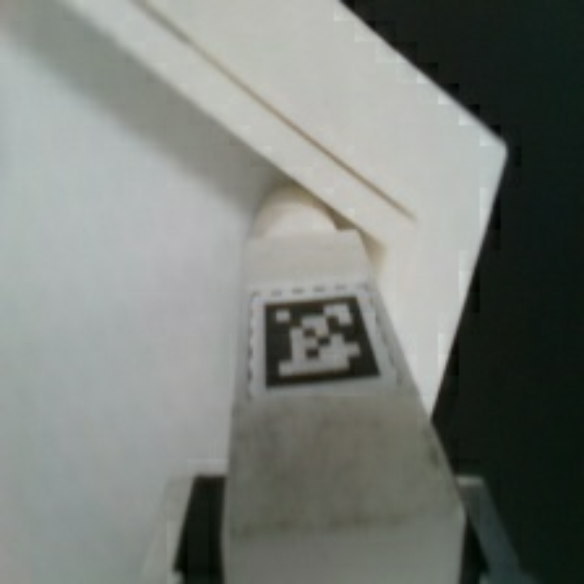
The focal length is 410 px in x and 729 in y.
What's the distance between the point at (475, 155) and the point at (27, 478)? Report lengths in centimeters. No need to be exact. Spell it out.
Answer: fifteen centimetres
Depth to the point at (475, 155), please. Report lengths in centimeters. No need to be exact. Spell it out.
Answer: eleven centimetres
Depth estimate for the point at (220, 29), please. Report lengths in centimeters. No need to be exact. Spell it out.
Answer: ten centimetres
What's the depth of the point at (27, 478) in this frame? Report lengths in centimeters. No need to be exact. Spell it out.
Answer: fourteen centimetres
